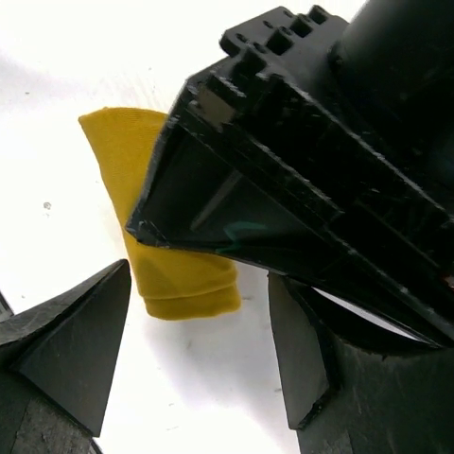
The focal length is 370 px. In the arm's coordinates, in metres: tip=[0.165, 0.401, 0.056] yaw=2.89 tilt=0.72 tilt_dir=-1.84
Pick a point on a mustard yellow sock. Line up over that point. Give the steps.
Mustard yellow sock: at (181, 284)
Where the gripper would land: (200, 247)
Error right in the picture ≈ -0.007 m
Error up in the picture ≈ -0.008 m
Picture right, in the arm's axes = (cos(yaw), sin(yaw)) = (cos(2.89), sin(2.89)) = (-0.969, 0.249)
Picture up, in the arm's axes = (-sin(yaw), cos(yaw)) = (-0.249, -0.969)
Move = error right × picture right + error up × picture up = -0.007 × (-0.969, 0.249) + (-0.008) × (-0.249, -0.969) = (0.009, 0.006) m
Target = tip + move = (0.165, 0.401) + (0.009, 0.006) = (0.174, 0.407) m
Distance to move = √(0.009² + 0.006²) = 0.011 m
Lined up already (within 0.02 m)? 0.011 < 0.02, so yes
